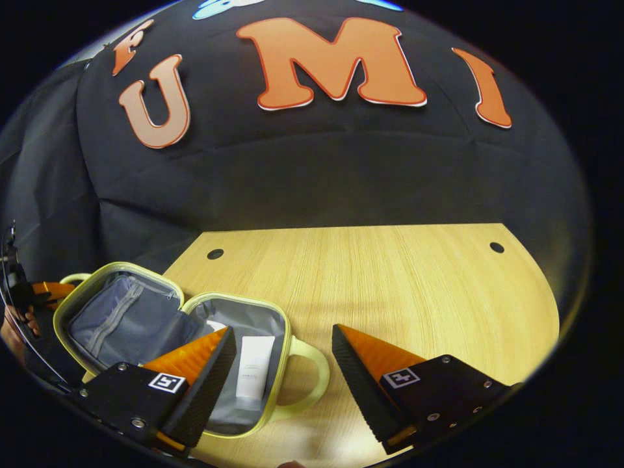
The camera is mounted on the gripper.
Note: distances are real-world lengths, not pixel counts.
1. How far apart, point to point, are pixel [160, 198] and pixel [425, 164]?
31.5 inches
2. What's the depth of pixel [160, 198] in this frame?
22.3 inches
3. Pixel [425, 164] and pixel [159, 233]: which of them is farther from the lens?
Pixel [159, 233]
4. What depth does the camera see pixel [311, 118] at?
15.4 inches
